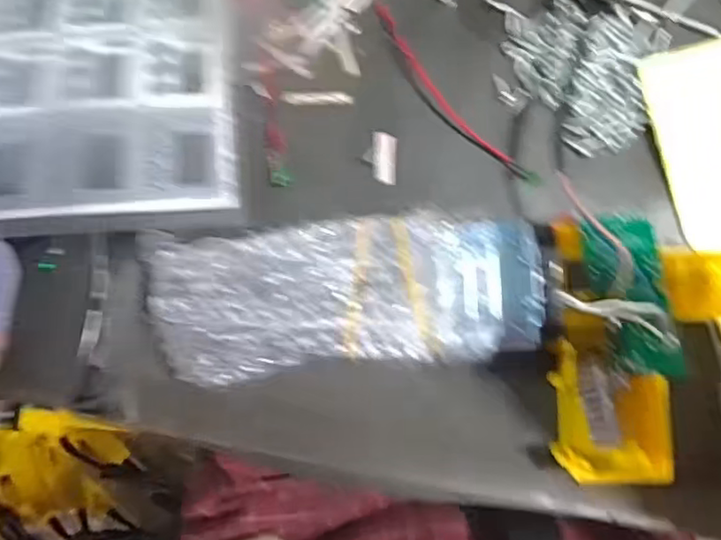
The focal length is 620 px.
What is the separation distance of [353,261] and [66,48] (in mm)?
151

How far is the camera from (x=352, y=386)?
314 mm

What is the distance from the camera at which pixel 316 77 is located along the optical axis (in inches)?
12.45

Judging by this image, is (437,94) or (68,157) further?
(437,94)

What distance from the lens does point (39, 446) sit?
975mm

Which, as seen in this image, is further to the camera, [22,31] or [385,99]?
[385,99]

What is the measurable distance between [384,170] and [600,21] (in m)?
0.142

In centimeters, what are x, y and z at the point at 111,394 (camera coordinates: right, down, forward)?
(-11.7, 5.8, 32.3)

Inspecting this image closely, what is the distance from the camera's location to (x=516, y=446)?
0.303 m

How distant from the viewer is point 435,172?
317 millimetres

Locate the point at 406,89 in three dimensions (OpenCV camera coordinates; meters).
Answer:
(0.025, -0.096, 0.318)

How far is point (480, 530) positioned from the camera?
0.384 metres

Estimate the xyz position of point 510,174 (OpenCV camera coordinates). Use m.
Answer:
(0.078, -0.050, 0.313)

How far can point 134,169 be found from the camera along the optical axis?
9.65 inches

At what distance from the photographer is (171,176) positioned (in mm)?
247

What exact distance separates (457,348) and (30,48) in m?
0.221

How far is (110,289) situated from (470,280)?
175mm

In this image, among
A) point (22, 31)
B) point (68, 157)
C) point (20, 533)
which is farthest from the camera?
point (20, 533)

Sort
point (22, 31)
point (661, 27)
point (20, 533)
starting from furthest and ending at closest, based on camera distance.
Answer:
1. point (20, 533)
2. point (661, 27)
3. point (22, 31)

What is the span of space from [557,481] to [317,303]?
0.144m

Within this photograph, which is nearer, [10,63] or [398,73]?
[10,63]

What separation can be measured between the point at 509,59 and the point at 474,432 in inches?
7.56

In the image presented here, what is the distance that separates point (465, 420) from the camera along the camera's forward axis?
0.309 meters
